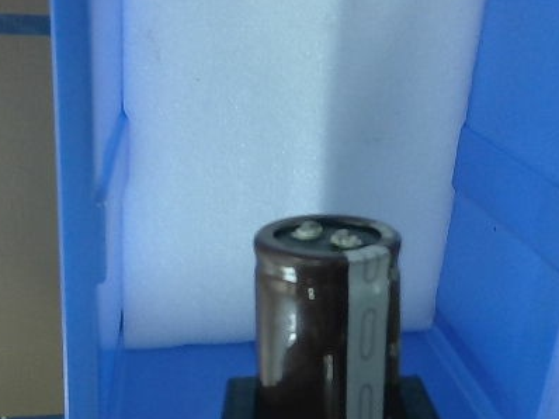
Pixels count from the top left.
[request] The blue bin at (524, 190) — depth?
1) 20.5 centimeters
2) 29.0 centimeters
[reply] 2)
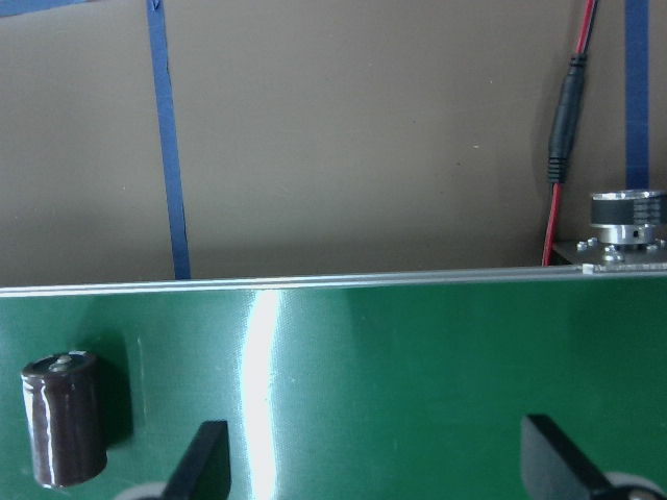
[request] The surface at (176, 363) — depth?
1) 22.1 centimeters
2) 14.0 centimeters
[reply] 1)
